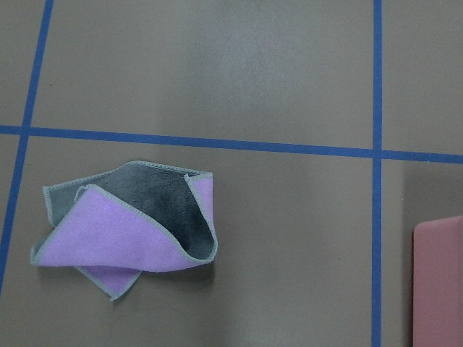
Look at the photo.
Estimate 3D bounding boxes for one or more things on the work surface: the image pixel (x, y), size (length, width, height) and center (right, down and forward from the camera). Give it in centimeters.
1. purple and gray cloth: [117, 225], [18.6, 13.0, 5.4], [-10.7, 5.4, 34.0] cm

